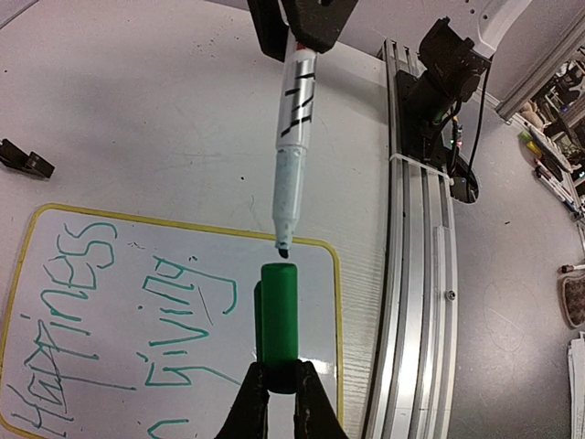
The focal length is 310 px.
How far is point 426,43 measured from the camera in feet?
1.096

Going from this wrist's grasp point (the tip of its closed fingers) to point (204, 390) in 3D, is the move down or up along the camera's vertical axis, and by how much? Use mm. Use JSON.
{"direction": "down", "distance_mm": 86}

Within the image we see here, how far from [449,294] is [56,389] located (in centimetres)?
38.1

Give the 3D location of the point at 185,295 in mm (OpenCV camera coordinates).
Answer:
(-82, 68, 243)

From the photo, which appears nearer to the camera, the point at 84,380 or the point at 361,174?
the point at 84,380

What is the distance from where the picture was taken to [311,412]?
0.210 feet

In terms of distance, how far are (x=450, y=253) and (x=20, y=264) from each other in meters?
0.444

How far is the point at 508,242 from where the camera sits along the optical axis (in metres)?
0.367

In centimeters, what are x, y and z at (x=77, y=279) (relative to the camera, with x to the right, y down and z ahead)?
(-17.7, 5.6, 22.1)

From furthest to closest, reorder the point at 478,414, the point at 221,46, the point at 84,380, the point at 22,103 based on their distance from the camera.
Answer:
the point at 221,46
the point at 22,103
the point at 478,414
the point at 84,380

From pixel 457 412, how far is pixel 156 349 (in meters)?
0.293

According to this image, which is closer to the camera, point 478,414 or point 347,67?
point 478,414

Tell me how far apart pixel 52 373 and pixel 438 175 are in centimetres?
47.8

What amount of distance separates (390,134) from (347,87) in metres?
0.099

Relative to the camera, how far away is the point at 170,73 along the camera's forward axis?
0.356 meters

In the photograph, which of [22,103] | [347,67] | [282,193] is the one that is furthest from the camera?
[347,67]

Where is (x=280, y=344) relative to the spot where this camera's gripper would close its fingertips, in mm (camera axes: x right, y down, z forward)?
(-2, -13, -7)

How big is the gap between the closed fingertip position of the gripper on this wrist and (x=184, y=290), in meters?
0.173

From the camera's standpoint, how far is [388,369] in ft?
0.817

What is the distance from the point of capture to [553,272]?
1.229 feet

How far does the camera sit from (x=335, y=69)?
448 millimetres

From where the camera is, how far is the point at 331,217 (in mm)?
317

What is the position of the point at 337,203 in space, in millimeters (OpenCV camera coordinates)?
(56, -11, 328)

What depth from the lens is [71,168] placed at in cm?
26.4

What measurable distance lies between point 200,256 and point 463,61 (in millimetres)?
365

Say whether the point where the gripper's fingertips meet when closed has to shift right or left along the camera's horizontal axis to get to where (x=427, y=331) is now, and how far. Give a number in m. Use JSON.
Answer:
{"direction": "right", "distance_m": 0.142}
